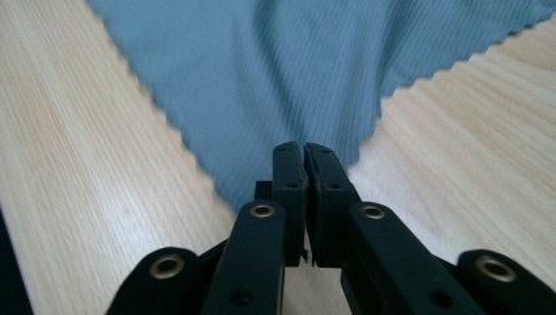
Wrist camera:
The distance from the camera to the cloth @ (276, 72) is 14.6 cm.
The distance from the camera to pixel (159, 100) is 13.8 cm.
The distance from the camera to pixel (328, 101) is 13.9 cm.
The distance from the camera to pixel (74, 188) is 11.7 cm.
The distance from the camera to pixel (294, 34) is 15.9 cm.
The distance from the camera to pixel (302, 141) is 12.5 cm.
